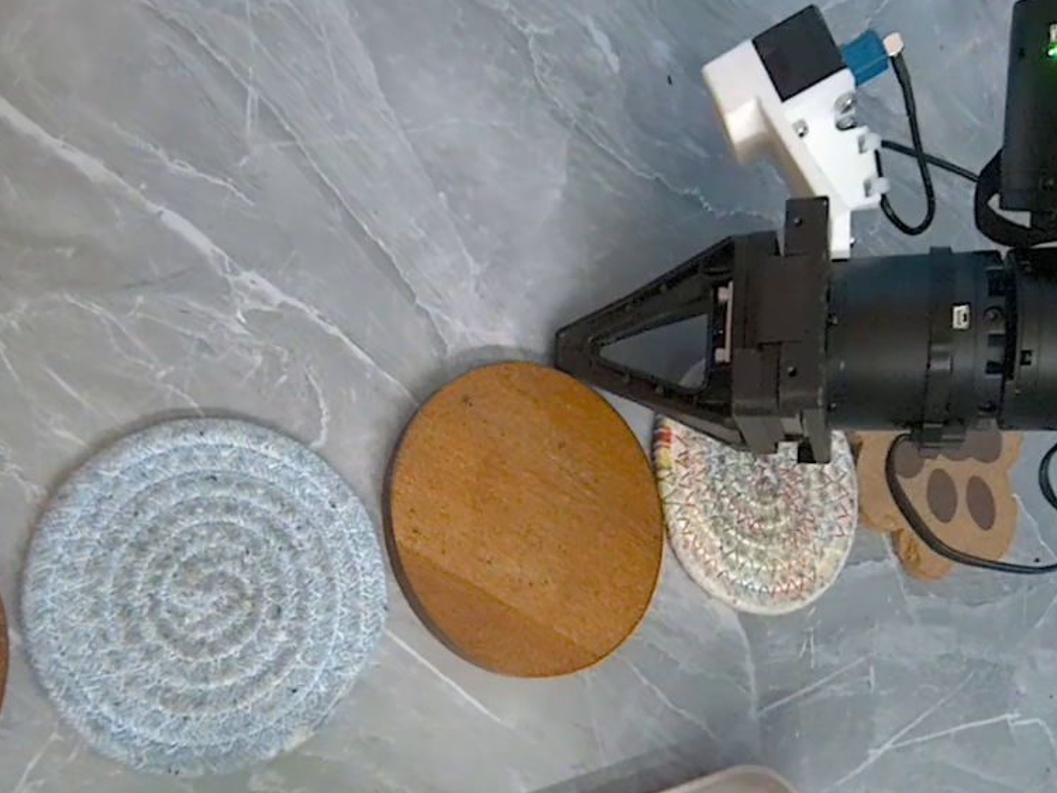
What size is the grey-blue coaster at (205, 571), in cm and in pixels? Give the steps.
Actual size ≈ 10.3 cm
Edge pixels: (76, 473), (323, 720)
Apparent size = √((323 − 76)² + (720 − 473)²) = 349 px
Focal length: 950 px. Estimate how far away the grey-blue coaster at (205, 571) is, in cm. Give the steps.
Distance = focal length × actual size / apparent size = 950 × 10.3 / 349 = 28.0 cm
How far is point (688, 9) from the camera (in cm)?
44.5
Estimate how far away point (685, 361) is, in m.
0.368
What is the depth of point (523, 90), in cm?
39.3
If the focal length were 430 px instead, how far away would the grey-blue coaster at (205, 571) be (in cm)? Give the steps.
Distance = focal length × actual size / apparent size = 430 × 10.3 / 349 = 12.7 cm
